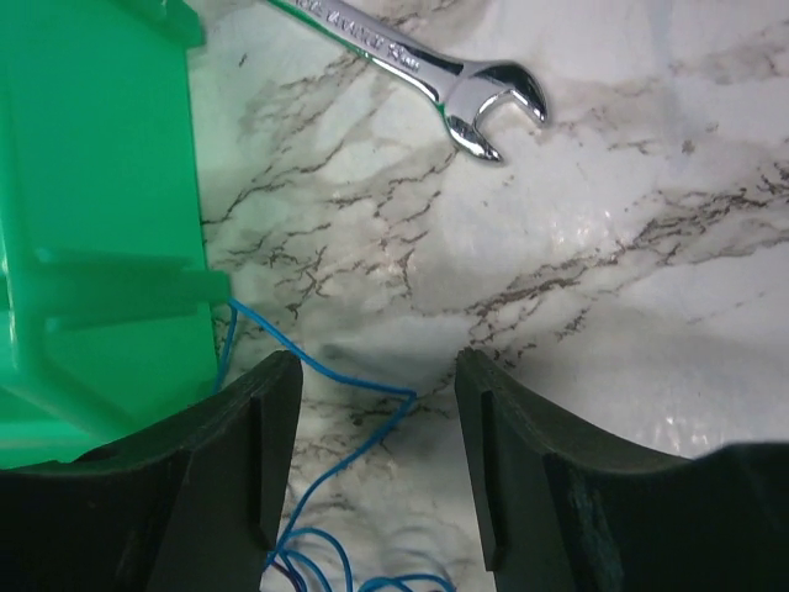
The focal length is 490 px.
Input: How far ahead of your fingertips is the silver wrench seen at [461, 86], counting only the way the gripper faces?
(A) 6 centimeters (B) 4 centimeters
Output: (A)
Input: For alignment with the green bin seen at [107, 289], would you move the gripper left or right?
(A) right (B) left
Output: (B)
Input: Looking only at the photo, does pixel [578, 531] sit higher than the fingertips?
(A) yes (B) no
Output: (B)
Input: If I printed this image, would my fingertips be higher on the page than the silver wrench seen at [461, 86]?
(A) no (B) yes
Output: (A)
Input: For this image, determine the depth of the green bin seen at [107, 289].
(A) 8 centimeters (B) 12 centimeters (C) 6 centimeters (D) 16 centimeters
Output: (B)
